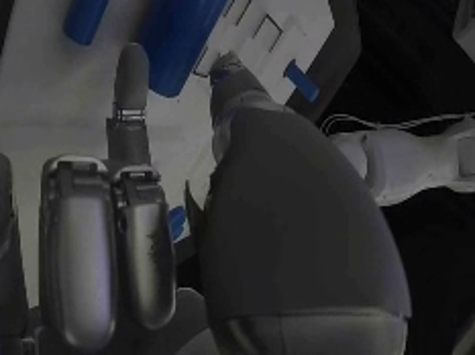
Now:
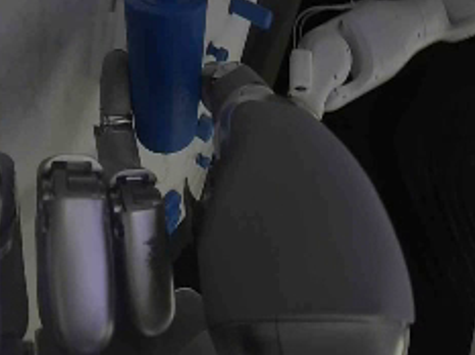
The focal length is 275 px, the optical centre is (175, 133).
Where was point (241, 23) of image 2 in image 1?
[289, 86]
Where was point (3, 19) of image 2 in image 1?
out of view
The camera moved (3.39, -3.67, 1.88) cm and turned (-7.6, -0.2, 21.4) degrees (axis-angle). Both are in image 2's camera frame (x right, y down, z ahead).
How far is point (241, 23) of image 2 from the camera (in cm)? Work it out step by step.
Same point in image 1: (289, 86)
Lens distortion: too large to triangulate
Depth by eye: about 31.7 cm
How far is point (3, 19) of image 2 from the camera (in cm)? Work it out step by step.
Same point in image 1: out of view, so can't triangulate
Depth by eye: about 10.1 cm
